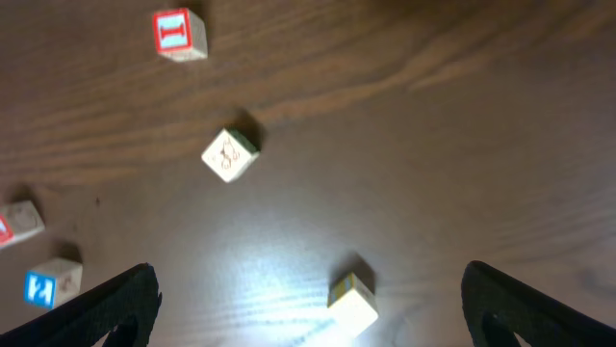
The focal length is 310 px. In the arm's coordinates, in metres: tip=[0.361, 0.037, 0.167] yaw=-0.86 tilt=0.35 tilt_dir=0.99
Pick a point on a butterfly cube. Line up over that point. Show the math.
Butterfly cube: pixel (232, 153)
Spot straight below the gripper: (327, 193)
Offset right in the image ≈ -0.073 m
Offset up in the image ≈ 0.035 m
Image right, in the arm's axes = (cos(yaw), sin(yaw)) = (cos(-0.86), sin(-0.86)) = (0.652, -0.758)
Image up, in the arm's axes = (-sin(yaw), cos(yaw)) = (0.758, 0.652)
Move = offset right × image right + offset up × image up = -0.073 × (0.652, -0.758) + 0.035 × (0.758, 0.652) = (-0.021, 0.078) m
Goal = tip + move = (0.361, 0.037) + (-0.021, 0.078) = (0.340, 0.115) m
Distance to move = √((-0.021)² + 0.078²) = 0.081 m
Lined up before moving (within 0.02 m)? 0.081 ≥ 0.02, so no
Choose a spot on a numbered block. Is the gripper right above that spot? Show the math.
Numbered block: pixel (351, 304)
Spot straight below the gripper: (327, 193)
Offset right in the image ≈ 0.021 m
Offset up in the image ≈ -0.084 m
Image right, in the arm's axes = (cos(yaw), sin(yaw)) = (cos(-0.86), sin(-0.86)) = (0.652, -0.758)
Image up, in the arm's axes = (-sin(yaw), cos(yaw)) = (0.758, 0.652)
Move = offset right × image right + offset up × image up = 0.021 × (0.652, -0.758) + (-0.084) × (0.758, 0.652) = (-0.050, -0.071) m
Goal = tip + move = (0.361, 0.037) + (-0.050, -0.071) = (0.311, -0.034) m
Distance to move = √((-0.050)² + (-0.071)²) = 0.087 m
Lined up (within 0.02 m)? 0.087 ≥ 0.02, so no
